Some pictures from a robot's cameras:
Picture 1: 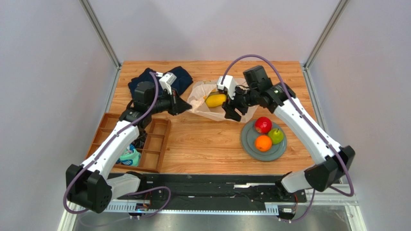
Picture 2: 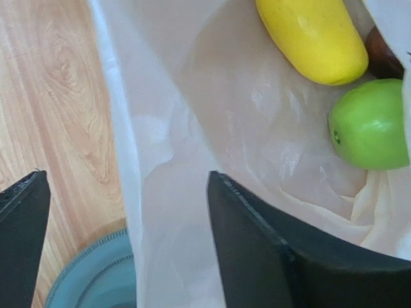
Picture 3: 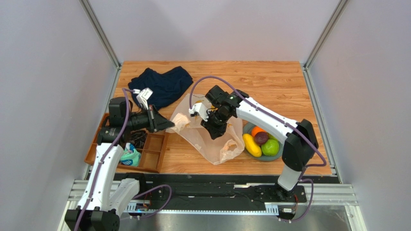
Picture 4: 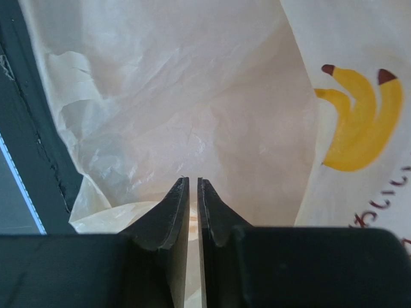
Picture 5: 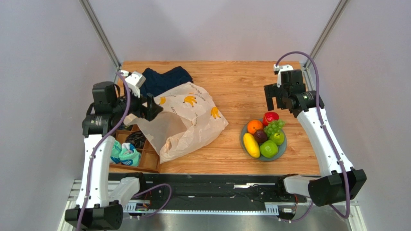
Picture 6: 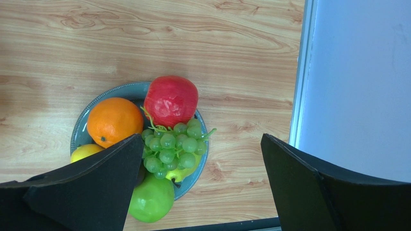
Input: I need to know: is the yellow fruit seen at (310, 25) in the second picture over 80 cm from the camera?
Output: No.
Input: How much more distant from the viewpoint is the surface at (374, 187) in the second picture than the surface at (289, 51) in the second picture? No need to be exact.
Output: About 6 cm.
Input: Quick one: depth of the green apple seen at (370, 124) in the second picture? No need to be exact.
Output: About 36 cm.
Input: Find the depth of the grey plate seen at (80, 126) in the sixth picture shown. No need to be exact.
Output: About 31 cm.
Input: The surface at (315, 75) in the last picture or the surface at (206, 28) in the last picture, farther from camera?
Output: The surface at (315, 75) in the last picture.
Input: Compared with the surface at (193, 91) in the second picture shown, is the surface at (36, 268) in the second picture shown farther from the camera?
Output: No.
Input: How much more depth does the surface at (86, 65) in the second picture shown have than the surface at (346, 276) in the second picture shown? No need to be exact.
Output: About 30 cm.
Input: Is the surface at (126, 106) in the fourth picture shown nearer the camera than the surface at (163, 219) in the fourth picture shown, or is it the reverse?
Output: The surface at (163, 219) in the fourth picture shown.
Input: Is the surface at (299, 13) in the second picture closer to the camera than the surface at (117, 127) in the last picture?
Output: No.
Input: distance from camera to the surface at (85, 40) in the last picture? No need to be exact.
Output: About 32 cm.
